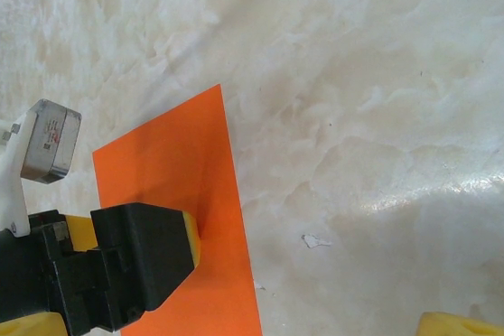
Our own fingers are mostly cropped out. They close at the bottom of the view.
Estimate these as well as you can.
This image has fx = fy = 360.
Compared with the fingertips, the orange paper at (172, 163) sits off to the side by 5.0 cm to the left.
